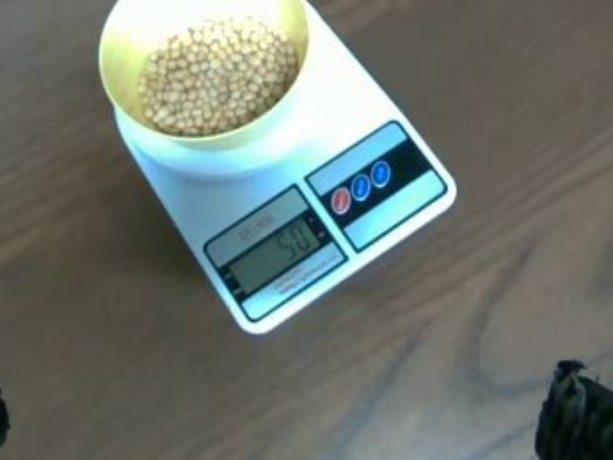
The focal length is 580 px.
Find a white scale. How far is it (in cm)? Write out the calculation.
Position in the image: (290, 221)
Edges: (179, 232), (386, 94)
Apparent span = sqrt((386 - 179)^2 + (232 - 94)^2) = 249 px
True span: about 15.2 cm
Depth = focal length * true span / apparent span = 580 * 15.2 / 249 = 35.4 cm
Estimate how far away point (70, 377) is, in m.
0.345
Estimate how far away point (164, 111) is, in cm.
33.7
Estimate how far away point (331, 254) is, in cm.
33.5
